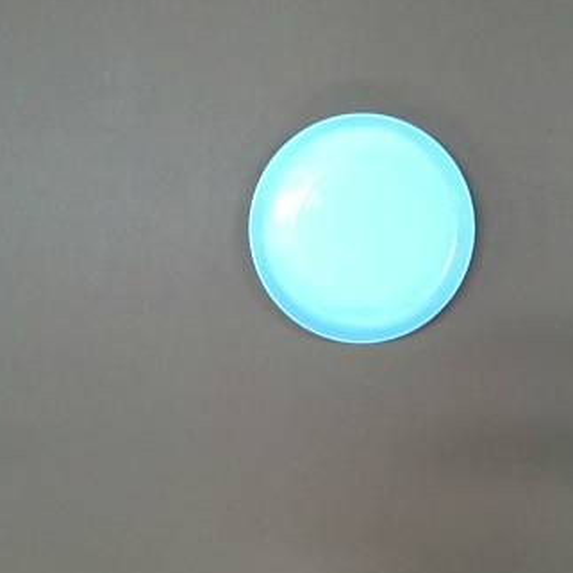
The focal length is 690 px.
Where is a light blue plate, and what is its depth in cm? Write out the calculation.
Location: (361, 220)
Opposite edges: (362, 115), (362, 341)
Size in pixels = 341 - 115 = 226 px
Actual size: about 18.4 cm
Depth = focal length * actual size / size in pixels = 690 * 18.4 / 226 = 56.2 cm
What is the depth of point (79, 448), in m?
0.629
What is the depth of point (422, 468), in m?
0.621
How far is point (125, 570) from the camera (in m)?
0.649
